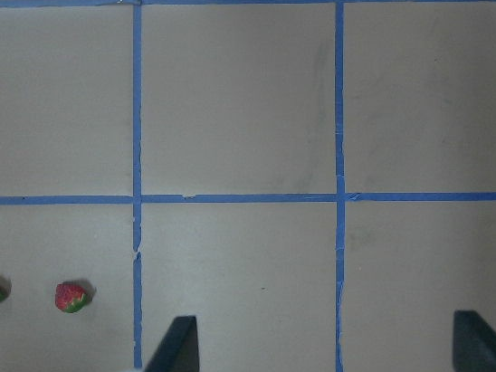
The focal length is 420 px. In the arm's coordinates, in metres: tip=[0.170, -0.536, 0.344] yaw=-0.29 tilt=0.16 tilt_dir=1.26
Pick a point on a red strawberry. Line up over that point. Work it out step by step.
Red strawberry: at (71, 298)
Going straight down, the gripper lands at: (304, 236)
Gap right in the picture ~ -0.269 m
Gap up in the picture ~ -0.065 m
Picture right, in the arm's axes = (cos(yaw), sin(yaw)) = (cos(-0.29), sin(-0.29)) = (0.958, -0.286)
Picture up, in the arm's axes = (-sin(yaw), cos(yaw)) = (0.286, 0.958)
Move = gap right * picture right + gap up * picture up = -0.269 * (0.958, -0.286) + (-0.065) * (0.286, 0.958) = (-0.276, 0.015) m
New position = tip + move = (0.170, -0.536) + (-0.276, 0.015) = (-0.106, -0.521) m
Length of the move = sqrt((-0.276)**2 + 0.015**2) = 0.276 m
Lined up before moving (within 0.02 m)? 0.276 >= 0.02, so no
